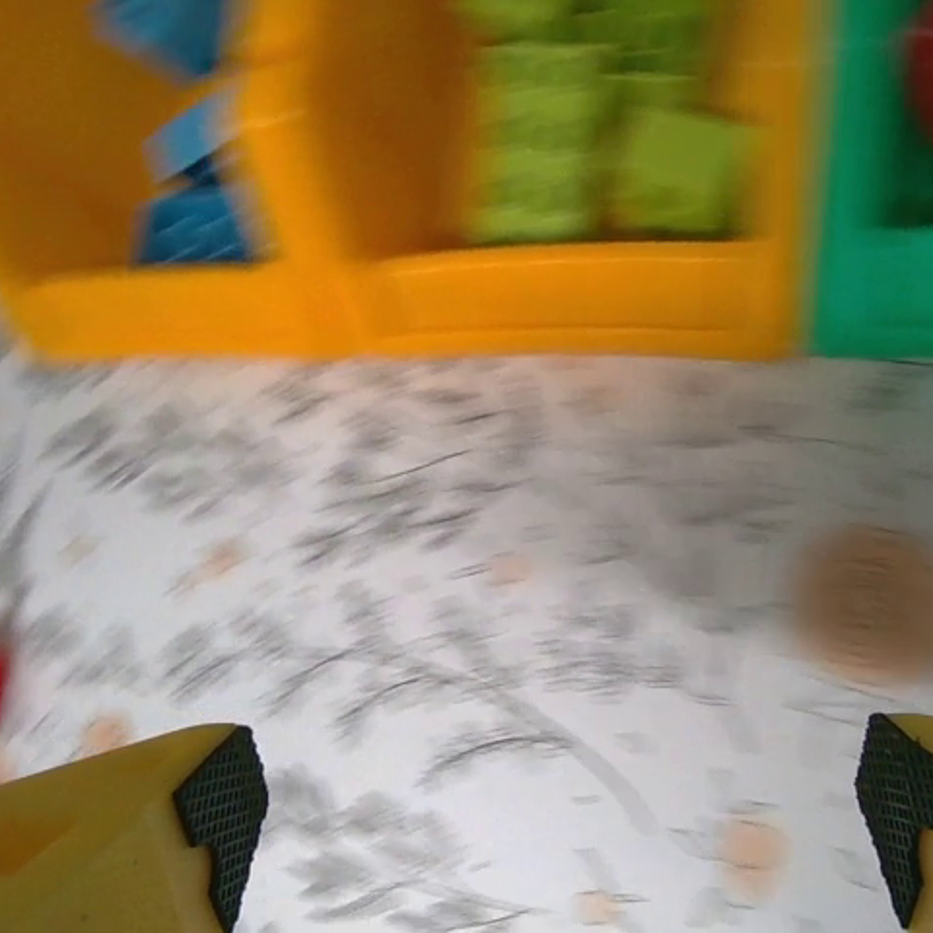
If someone wants to set a spoon beside the small blue brick located at 193,224 on the same side as the gripper, which side, left or right, in the camera's view should they use? Return JSON.

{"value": "right"}

If you had to point to where the green rectangular bin located at 920,280 is, would you point right or left of centre? Return JSON.

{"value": "right"}

